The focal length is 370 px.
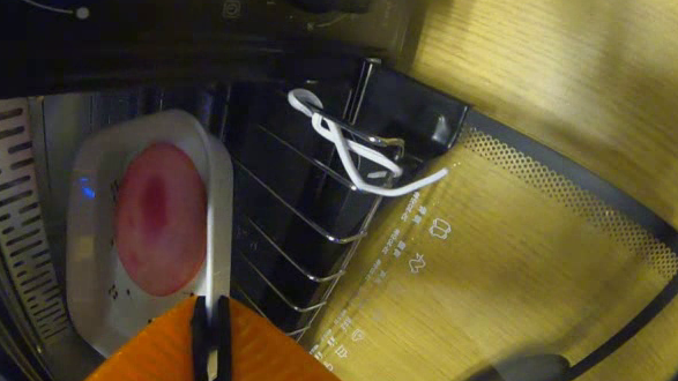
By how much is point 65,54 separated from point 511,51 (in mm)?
157

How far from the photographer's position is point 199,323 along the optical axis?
0.385ft

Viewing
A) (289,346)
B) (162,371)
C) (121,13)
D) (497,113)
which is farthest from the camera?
(497,113)

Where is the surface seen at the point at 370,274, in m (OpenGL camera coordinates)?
(0.020, -0.054, -0.207)

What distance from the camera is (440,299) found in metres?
0.182

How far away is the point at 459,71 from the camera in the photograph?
0.154 meters

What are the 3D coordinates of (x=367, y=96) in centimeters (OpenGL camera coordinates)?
(1.2, 3.9, -13.3)

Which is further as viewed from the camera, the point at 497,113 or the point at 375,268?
the point at 375,268

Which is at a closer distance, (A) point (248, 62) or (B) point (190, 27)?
(B) point (190, 27)

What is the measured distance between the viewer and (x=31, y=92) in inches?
1.95

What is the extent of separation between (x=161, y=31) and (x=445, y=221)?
150 millimetres

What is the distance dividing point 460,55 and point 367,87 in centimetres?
5.5

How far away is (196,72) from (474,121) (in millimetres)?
90

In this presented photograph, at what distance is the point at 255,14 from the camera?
0.078 metres

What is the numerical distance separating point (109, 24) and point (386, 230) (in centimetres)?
16.7

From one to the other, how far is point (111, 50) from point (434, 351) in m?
0.215

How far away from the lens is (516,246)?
0.152 metres

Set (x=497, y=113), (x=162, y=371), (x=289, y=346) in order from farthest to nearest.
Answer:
(x=497, y=113), (x=289, y=346), (x=162, y=371)

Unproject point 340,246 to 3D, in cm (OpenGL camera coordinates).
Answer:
(0.1, -2.8, -16.4)

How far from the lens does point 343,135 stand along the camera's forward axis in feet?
0.372

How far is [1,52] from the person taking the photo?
40mm

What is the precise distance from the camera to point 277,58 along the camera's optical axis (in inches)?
3.71

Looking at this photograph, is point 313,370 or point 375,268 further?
point 375,268
